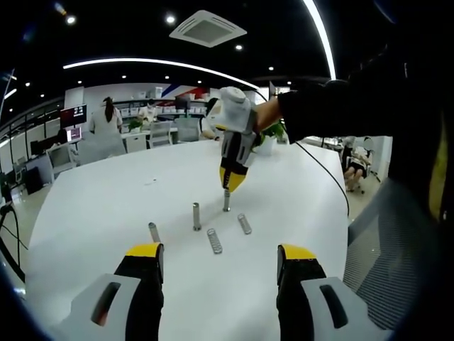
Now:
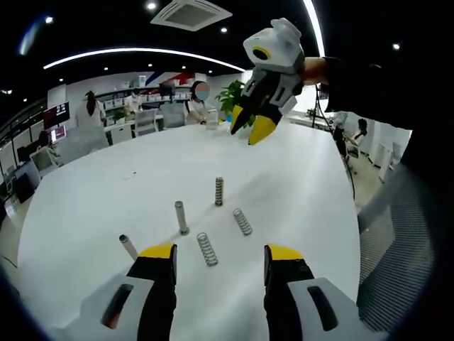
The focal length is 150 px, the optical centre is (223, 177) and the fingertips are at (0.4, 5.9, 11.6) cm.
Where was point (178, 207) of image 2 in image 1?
[195, 207]
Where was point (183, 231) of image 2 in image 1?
[196, 227]
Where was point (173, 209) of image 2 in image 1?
[190, 209]
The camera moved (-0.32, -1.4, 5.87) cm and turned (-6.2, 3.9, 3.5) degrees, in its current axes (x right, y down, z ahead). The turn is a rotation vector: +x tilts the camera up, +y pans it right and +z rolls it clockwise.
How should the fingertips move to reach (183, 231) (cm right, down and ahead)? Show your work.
In image 1: (196, 227)
Lens distortion: small
Without the rotation = (196, 227) rotated by (6.2, -3.9, -3.5) degrees = (189, 212)
Disparity in y = 212 - 231 = -19 px
Pixels from centre = 212 - 177 = 35 px
Depth = (focal length × move down - pixels from centre × move ahead) / disparity = (150 × (-1.4) - 35 × 5.87) / (-19) = (-210 - 205.45) / (-19) = -415.45 / (-19) = 21.9 cm
Right of the camera ≈ -6.2 cm
Down from the camera ≈ 8.5 cm
From the fingertips = (right, down, depth) - fingertips = (-6.2, 8.5, 21.9) - (0.4, 5.9, 11.6) = (-6.6, 2.6, 10.3) cm
Would closing now pinch that exact spot? no
